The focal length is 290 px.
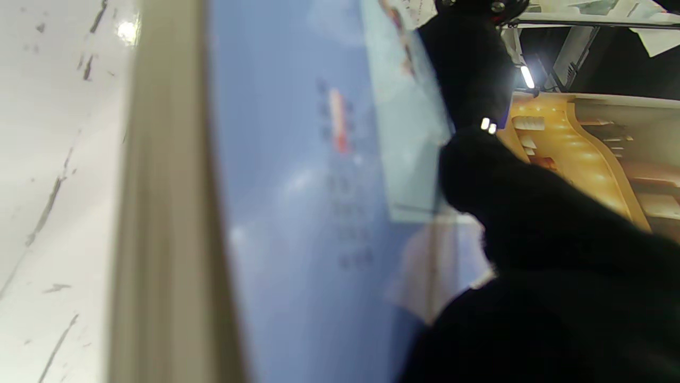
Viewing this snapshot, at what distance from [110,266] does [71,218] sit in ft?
0.16

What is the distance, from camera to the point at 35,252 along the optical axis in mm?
154

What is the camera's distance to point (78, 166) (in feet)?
0.56

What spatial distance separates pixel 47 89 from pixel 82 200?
0.07 m

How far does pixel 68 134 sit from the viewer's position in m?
0.16

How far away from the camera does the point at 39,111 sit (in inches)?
5.80

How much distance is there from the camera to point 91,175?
0.588 feet

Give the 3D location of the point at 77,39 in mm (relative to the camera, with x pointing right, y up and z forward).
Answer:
(-141, 84, 158)

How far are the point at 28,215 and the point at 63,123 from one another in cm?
5.2

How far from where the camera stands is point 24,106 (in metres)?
0.14

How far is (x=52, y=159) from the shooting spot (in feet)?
0.51

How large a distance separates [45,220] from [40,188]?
0.02 m

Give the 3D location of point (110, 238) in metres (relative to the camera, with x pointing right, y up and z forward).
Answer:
(-0.151, -0.033, 0.198)

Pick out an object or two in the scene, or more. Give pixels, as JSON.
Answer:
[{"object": "blue book", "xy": [297, 213]}]

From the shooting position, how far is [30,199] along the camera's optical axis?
149mm
